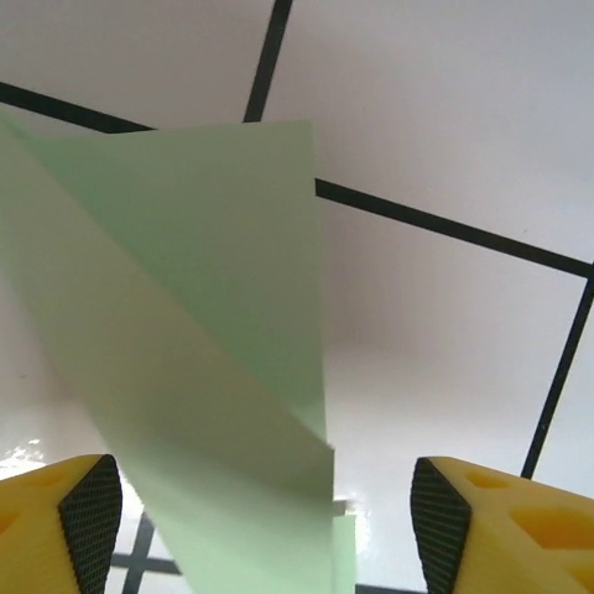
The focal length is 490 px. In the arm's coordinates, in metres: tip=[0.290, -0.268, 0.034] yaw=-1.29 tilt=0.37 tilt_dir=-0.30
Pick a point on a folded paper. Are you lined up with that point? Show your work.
Folded paper: pixel (188, 322)
Where the gripper would land: (253, 448)
Error right in the picture ~ -0.013 m
Error up in the picture ~ 0.027 m
Picture right, in the arm's axes = (cos(yaw), sin(yaw)) = (cos(-1.29), sin(-1.29)) = (0.277, -0.961)
Picture up, in the arm's axes = (-sin(yaw), cos(yaw)) = (0.961, 0.277)
Move = error right * picture right + error up * picture up = -0.013 * (0.277, -0.961) + 0.027 * (0.961, 0.277) = (0.022, 0.020) m
Target = tip + move = (0.290, -0.268) + (0.022, 0.020) = (0.312, -0.248) m
Length of the move = sqrt(0.022**2 + 0.020**2) = 0.030 m
Lined up (within 0.02 m)? 0.030 >= 0.02, so no
